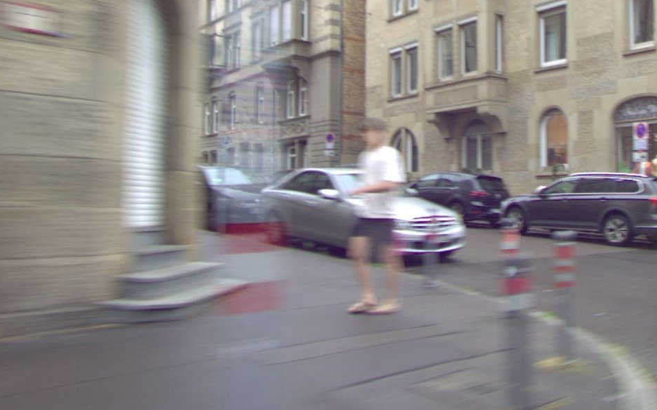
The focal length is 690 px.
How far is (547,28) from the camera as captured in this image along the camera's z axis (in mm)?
22599

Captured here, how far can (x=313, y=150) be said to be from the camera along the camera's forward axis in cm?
3361

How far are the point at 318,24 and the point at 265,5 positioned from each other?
1260 inches

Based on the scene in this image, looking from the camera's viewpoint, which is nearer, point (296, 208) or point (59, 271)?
point (59, 271)

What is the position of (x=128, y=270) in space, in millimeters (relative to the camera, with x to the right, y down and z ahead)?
(-1660, 525, 6026)

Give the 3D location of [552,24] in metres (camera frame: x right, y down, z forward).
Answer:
(7.39, -5.71, 21.87)

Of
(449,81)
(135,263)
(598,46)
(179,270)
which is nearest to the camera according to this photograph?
(135,263)

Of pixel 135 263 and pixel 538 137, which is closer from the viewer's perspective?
pixel 135 263

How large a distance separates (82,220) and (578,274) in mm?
6359

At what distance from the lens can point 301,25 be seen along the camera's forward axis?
33.6m

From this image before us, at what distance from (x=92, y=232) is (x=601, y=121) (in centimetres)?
1721

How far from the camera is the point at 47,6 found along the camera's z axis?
18.4 feet

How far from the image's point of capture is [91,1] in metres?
5.79

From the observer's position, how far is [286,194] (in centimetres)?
1256

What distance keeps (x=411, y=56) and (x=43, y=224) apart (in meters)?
26.4

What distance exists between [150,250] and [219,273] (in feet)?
3.43

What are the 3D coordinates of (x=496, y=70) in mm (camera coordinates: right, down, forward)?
(5614, -4303, 22345)

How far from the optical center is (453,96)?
935 inches

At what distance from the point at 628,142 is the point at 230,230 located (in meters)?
12.6

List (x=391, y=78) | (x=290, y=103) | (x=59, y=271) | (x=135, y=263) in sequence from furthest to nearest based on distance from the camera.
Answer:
(x=290, y=103) → (x=391, y=78) → (x=135, y=263) → (x=59, y=271)

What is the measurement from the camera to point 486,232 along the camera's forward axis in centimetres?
1530

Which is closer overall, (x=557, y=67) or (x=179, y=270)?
(x=179, y=270)

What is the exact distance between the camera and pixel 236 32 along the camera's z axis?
137 ft
